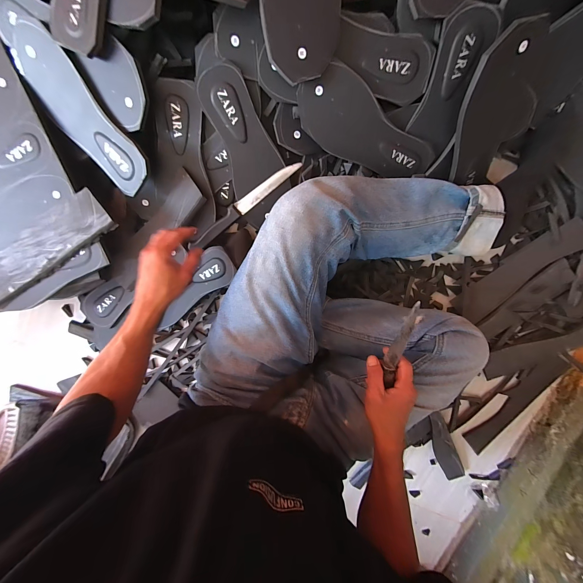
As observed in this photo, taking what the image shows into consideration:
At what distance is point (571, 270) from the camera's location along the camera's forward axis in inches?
18.32

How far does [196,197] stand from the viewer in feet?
1.411

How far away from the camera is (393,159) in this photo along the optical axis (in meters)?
0.429

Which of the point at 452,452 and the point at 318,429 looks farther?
the point at 452,452

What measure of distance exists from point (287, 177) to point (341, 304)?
0.253 m

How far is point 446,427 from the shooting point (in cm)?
53.8

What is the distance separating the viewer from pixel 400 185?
39.5 cm

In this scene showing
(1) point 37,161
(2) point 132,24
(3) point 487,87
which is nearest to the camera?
(2) point 132,24

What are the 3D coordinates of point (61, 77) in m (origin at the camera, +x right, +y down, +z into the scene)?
(-0.332, -0.308, 0.359)

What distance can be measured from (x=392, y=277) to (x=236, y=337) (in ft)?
1.101

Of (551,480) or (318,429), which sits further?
(551,480)

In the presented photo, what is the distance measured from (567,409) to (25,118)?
1125 millimetres

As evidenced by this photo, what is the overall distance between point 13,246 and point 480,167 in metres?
0.801

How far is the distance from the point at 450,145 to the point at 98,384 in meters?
0.636

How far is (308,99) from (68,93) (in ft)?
1.164

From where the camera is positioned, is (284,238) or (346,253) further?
(346,253)

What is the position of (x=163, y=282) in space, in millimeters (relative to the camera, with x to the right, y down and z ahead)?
(-181, -13, 352)

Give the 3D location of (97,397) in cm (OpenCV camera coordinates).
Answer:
(-21.8, 11.9, 28.0)

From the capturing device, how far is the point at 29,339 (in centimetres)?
55.7

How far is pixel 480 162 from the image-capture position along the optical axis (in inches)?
16.67

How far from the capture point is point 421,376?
0.412m

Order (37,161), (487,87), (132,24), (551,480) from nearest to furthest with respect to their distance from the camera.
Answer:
(132,24) < (487,87) < (37,161) < (551,480)

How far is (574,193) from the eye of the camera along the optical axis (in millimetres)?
465
